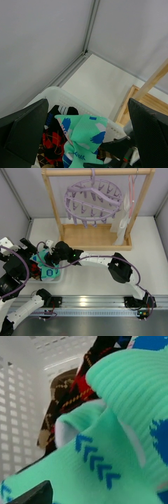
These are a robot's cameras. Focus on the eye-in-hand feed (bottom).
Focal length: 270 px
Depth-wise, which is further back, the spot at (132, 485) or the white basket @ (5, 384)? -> The white basket @ (5, 384).
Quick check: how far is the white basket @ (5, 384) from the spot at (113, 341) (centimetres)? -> 12.5 cm.
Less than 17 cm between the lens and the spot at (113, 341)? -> No.
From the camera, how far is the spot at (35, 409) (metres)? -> 0.334 m.
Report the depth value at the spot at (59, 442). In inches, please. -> 7.4 in.
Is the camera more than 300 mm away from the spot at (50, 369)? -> Yes.
